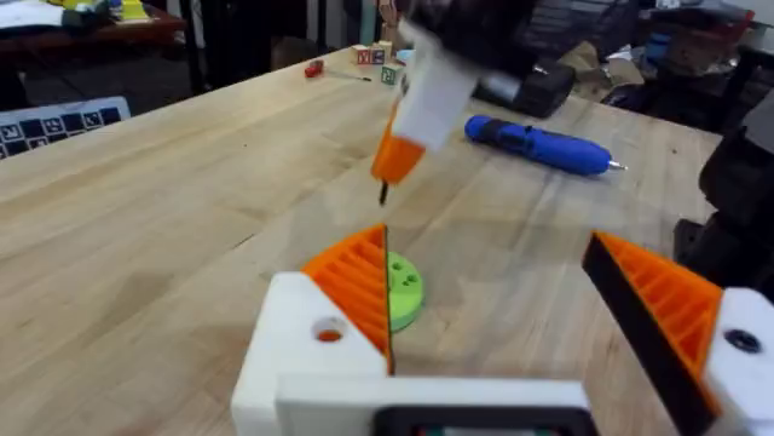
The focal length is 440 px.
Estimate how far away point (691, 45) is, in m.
1.579
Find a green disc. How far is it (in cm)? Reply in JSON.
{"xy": [406, 292], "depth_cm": 37.0}
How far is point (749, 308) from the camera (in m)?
0.118
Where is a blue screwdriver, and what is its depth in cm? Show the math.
Location: (576, 155)
Edges: (464, 127), (625, 167)
Apparent size = √((625 − 464)² + (167 − 127)²) = 166 px
Real size ≈ 24.6 cm
Depth = focal length × real size / apparent size = 440 × 24.6 / 166 = 65.2 cm
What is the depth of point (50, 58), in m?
2.988
